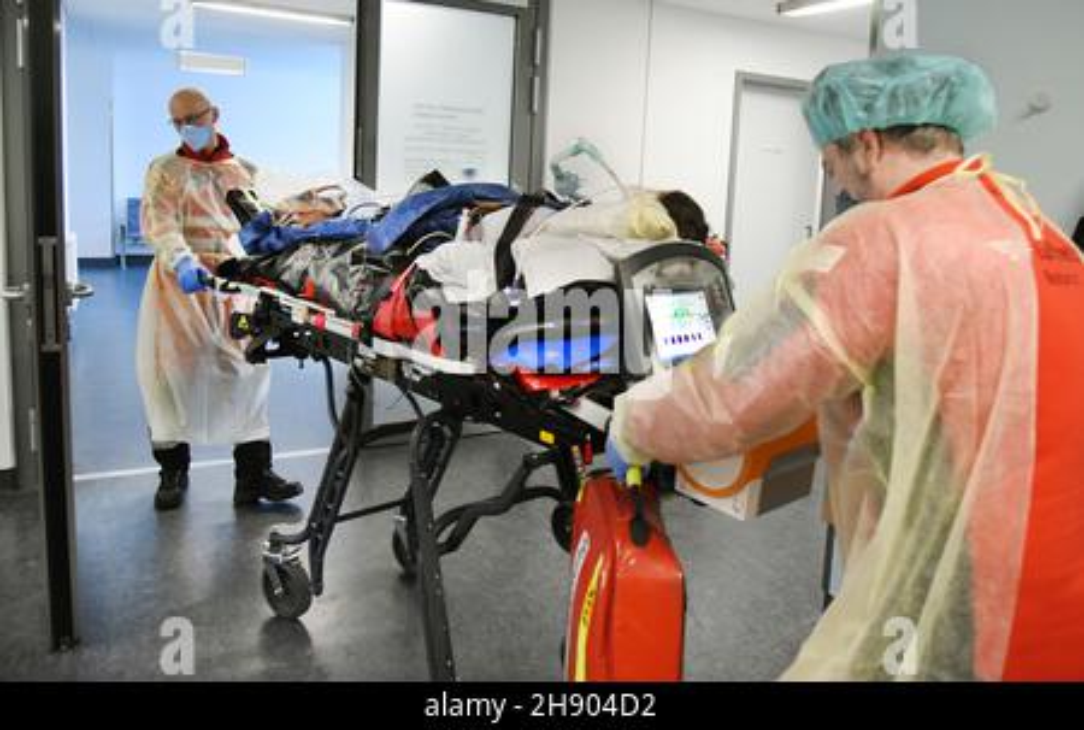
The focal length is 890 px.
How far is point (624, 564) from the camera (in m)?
1.43
